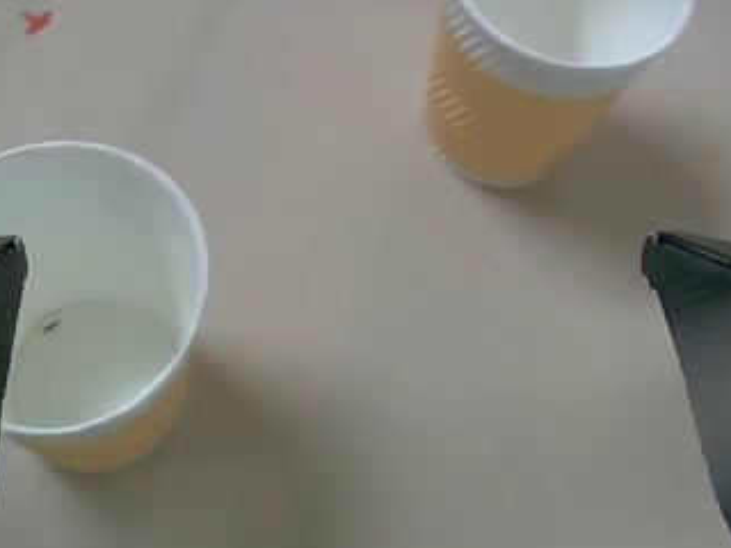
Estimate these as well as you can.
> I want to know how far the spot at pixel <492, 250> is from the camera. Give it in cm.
31.7 centimeters
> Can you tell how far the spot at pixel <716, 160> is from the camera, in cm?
34.3 centimeters
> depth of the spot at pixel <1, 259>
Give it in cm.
9.0 centimeters
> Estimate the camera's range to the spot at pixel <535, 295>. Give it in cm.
31.3 centimeters
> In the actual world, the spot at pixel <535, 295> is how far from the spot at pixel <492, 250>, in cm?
2.1 centimeters
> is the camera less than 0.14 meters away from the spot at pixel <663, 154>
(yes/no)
no
